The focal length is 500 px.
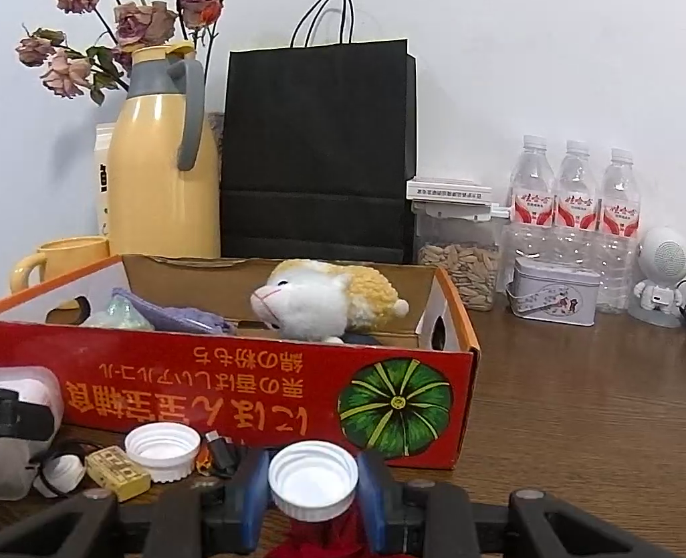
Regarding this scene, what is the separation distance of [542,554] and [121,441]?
26.3 centimetres

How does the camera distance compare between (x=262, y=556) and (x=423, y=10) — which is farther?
(x=423, y=10)

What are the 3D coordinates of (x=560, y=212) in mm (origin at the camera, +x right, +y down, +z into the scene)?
(287, -94, 612)

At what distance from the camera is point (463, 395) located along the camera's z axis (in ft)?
0.796

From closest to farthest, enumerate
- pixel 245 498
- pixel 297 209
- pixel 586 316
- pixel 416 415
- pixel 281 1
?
pixel 245 498 < pixel 416 415 < pixel 586 316 < pixel 297 209 < pixel 281 1

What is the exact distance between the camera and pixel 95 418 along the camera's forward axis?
272mm

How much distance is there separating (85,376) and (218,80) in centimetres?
61.1

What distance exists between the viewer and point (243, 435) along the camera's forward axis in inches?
10.30

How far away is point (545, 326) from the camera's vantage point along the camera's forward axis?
544 mm

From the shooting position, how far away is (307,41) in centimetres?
69.0

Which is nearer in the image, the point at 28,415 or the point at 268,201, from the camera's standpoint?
the point at 28,415

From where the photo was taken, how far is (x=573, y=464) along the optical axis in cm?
26.2

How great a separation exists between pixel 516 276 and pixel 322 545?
47.7 cm

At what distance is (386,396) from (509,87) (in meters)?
0.558

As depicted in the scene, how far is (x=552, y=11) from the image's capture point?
1.960 feet

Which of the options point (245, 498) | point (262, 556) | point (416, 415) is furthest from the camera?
point (416, 415)

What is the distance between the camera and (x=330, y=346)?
0.243 metres

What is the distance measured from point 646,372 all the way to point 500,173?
35.6cm

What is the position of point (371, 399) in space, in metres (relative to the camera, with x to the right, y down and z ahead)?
(0.015, 0.061, 0.248)

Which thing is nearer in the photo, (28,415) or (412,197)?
(28,415)

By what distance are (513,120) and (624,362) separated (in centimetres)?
37.3

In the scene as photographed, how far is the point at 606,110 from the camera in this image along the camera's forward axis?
0.609m

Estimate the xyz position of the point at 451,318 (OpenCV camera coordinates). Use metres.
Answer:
(0.073, 0.026, 0.329)
